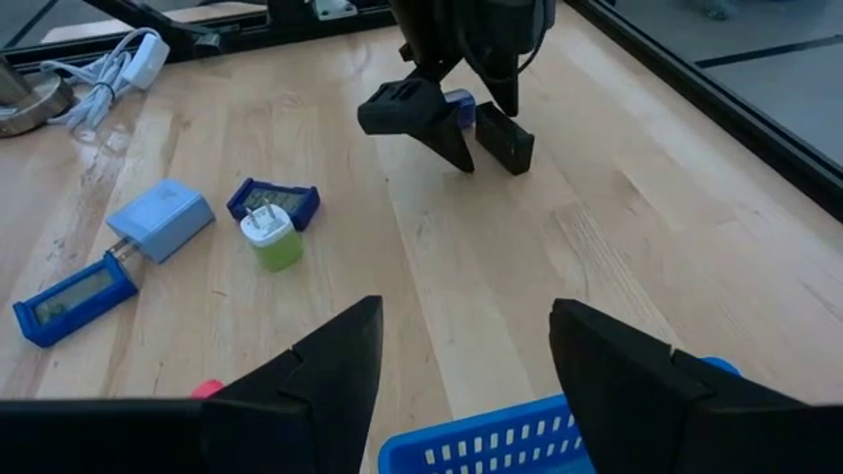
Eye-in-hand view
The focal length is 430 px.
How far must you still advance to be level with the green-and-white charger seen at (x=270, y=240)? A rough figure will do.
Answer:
About 16 centimeters.
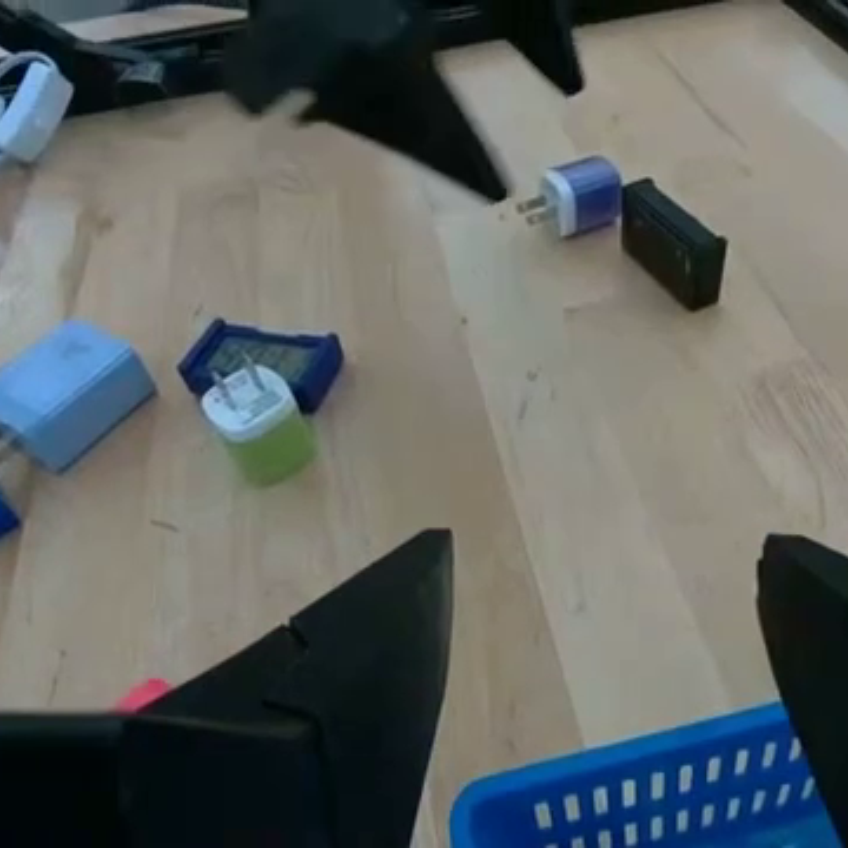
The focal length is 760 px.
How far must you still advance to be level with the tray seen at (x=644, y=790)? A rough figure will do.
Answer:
About 4 centimeters.
